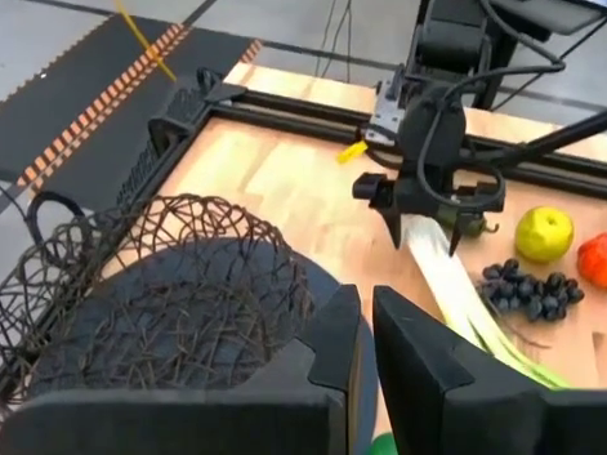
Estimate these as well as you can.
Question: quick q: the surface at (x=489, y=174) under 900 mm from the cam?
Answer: yes

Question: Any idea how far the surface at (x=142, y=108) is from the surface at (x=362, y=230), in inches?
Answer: 71.5 in

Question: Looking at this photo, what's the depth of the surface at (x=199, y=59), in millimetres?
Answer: 2418 mm

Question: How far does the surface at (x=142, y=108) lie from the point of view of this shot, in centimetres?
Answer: 208.5 cm

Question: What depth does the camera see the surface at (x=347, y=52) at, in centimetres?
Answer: 251.3 cm

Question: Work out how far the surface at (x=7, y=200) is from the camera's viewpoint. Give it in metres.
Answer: 1.735 m

